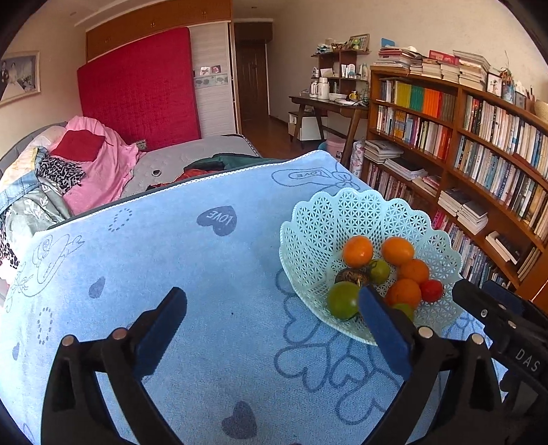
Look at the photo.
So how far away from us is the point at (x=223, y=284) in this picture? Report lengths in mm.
233 millimetres
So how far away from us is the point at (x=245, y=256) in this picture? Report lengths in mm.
264 millimetres
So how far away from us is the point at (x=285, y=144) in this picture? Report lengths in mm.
2991 millimetres
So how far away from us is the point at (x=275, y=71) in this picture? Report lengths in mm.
3861 millimetres
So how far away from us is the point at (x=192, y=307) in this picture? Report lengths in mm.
209 millimetres
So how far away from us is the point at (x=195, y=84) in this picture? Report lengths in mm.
2529 millimetres
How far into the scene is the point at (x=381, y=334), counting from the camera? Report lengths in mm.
76 millimetres
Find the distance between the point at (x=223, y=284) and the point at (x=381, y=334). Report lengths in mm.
190 millimetres
